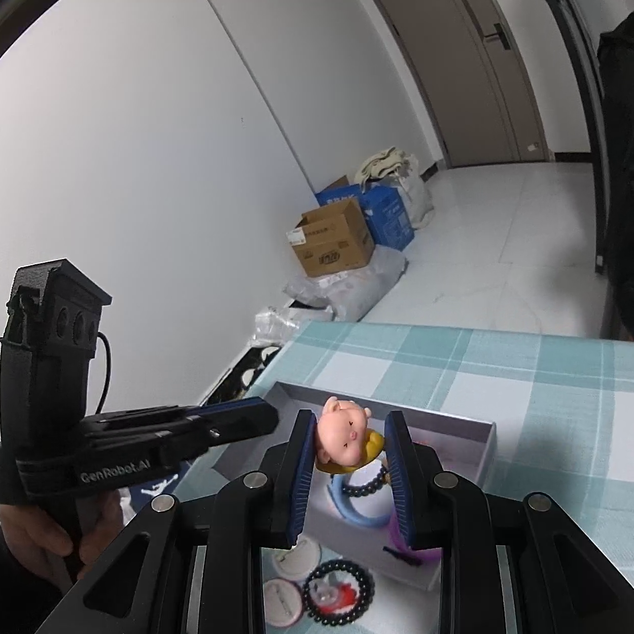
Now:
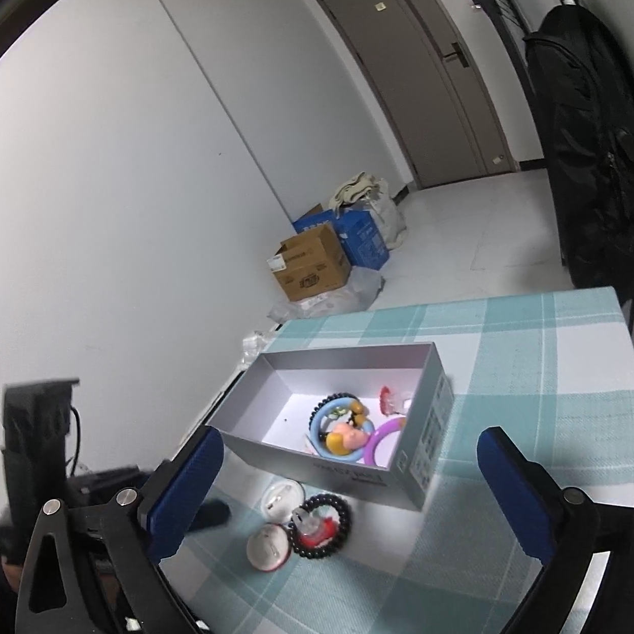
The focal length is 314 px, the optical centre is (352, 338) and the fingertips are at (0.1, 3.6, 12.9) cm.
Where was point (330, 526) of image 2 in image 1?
[349, 596]
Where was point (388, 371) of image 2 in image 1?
[436, 434]
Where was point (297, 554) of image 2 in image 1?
[311, 618]
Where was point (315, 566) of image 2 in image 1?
[328, 631]
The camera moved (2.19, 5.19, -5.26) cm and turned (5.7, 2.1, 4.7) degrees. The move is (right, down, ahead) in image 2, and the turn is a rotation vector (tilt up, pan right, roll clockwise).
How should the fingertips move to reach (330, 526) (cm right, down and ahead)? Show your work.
Match in image 1: (349, 596)
Lens distortion: too large to triangulate
Depth by eye ≈ 18.7 cm
Right of the camera ≈ -1.4 cm
Down from the camera ≈ 12.8 cm
From the fingertips = (right, down, depth) − fingertips = (-1.4, 12.8, 18.7) − (0.1, 3.6, 12.9) = (-1.5, 9.2, 5.8) cm
Between the fingers? no
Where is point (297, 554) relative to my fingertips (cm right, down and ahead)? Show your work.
Match in image 1: (311, 618)
Lens distortion: too large to triangulate
Depth by eye ≈ 18.2 cm
Right of the camera ≈ -3.8 cm
Down from the camera ≈ 15.3 cm
From the fingertips = (right, down, depth) − fingertips = (-3.8, 15.3, 18.2) − (0.1, 3.6, 12.9) = (-3.9, 11.7, 5.3) cm
Between the fingers? no
